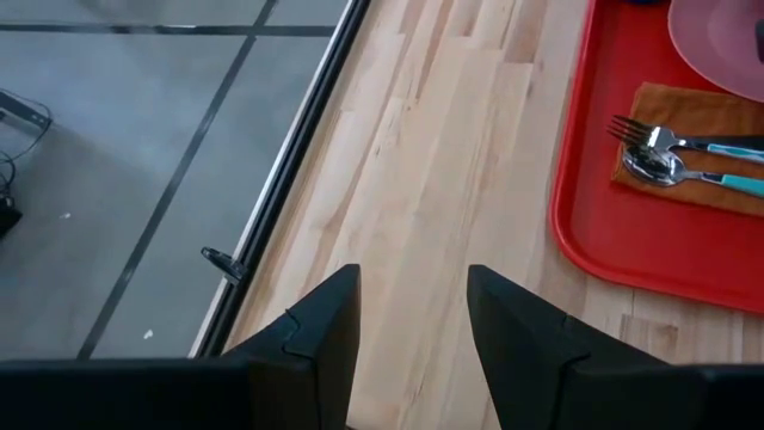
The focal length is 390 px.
Prompt: do the fingertips overshoot the spoon at (x=657, y=171) when the gripper goes 20 cm forward?
(A) No (B) Yes
Response: A

Prompt: with the gripper stationary, does the spoon at (x=657, y=171) need to move left to line up with it?
(A) Yes (B) No
Response: A

Prompt: which way do i move the gripper sideways to get away from the fork at (x=640, y=129)?
(A) right (B) left
Response: B

